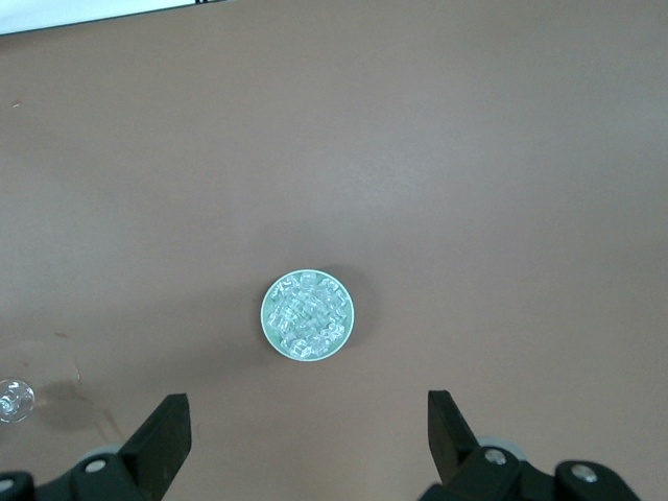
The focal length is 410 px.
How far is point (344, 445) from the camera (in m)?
0.654
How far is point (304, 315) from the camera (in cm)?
60.4
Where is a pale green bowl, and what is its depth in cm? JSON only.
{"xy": [267, 305], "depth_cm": 59.0}
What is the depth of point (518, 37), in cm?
61.1
